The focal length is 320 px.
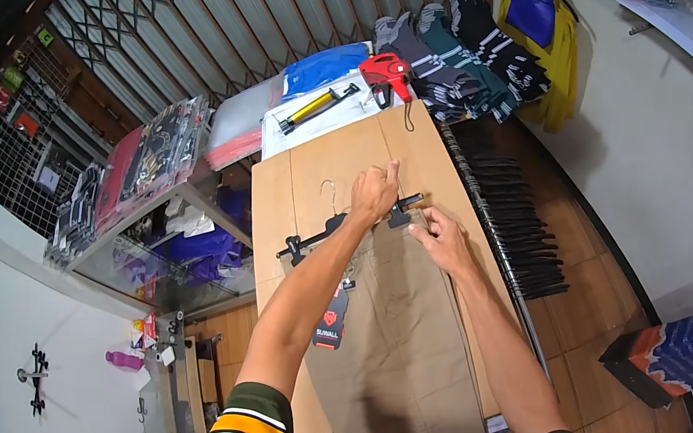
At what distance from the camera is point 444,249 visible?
0.50m

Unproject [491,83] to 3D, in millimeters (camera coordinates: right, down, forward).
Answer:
(414, -409, 825)

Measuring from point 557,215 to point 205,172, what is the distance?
1.67m

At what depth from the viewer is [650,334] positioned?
2.614 ft

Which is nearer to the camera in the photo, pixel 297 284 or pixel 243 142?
pixel 297 284

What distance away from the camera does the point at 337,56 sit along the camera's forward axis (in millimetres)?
1053

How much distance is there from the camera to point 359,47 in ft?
3.48

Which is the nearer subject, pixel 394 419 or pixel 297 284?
pixel 297 284

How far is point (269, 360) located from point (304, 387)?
305mm

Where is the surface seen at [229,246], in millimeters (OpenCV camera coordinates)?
(-502, 118, 1298)

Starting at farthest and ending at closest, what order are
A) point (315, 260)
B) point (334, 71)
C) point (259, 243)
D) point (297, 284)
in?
point (334, 71) → point (259, 243) → point (315, 260) → point (297, 284)

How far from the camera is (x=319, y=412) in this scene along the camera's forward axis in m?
0.51

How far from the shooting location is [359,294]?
1.937 ft

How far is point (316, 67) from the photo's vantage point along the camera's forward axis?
1.08 meters

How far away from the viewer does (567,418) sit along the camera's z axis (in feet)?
3.20

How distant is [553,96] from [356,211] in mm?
1184

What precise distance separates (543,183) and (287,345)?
5.321ft

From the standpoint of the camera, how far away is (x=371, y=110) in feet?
2.79

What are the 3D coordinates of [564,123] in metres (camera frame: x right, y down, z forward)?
(1.006, -0.473, 1.218)

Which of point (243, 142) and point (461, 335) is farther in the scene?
point (243, 142)

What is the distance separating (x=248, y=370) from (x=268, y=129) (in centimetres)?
78.8

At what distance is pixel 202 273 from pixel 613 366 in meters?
2.03

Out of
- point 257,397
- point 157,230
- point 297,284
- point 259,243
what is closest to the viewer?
point 257,397
